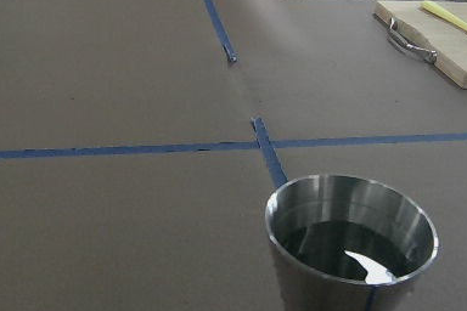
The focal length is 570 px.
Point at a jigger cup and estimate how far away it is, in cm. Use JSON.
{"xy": [354, 242], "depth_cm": 17.3}
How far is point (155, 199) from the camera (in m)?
0.348
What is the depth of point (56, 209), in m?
0.333
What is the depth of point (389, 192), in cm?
16.9
